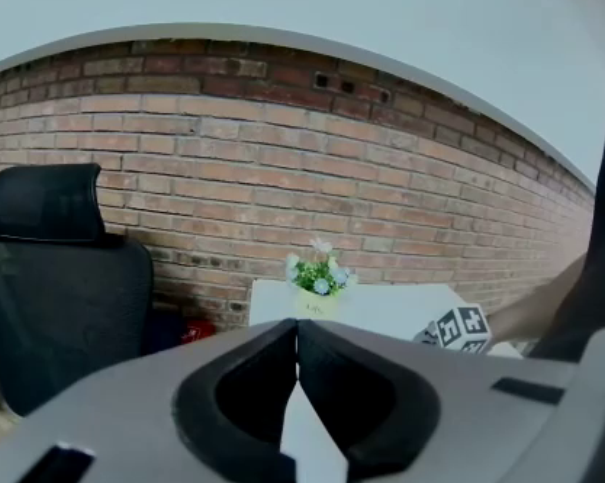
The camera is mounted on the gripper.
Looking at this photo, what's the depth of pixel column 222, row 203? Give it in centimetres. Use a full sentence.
From where the picture was taken, pixel column 222, row 203 is about 61.1 cm away.
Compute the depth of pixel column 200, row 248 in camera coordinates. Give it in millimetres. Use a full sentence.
Seen from the camera, pixel column 200, row 248 lies at a depth of 661 mm.
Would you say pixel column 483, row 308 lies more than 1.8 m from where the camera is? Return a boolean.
False
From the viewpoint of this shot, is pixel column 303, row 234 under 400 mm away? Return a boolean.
False
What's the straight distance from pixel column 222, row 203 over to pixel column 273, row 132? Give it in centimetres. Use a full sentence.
Pixel column 273, row 132 lies at a distance from pixel column 222, row 203 of about 25.4 cm.
